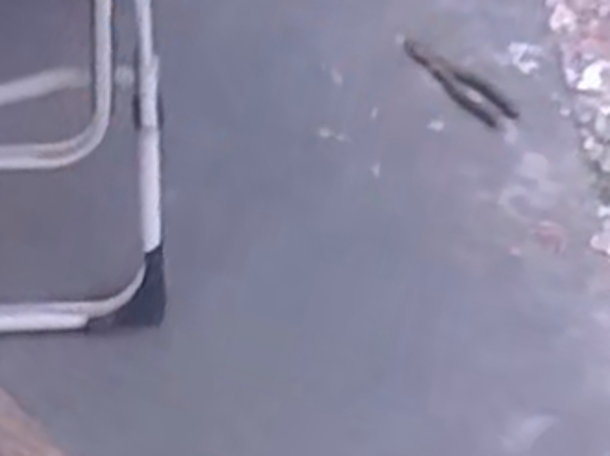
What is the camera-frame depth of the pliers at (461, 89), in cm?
160.2
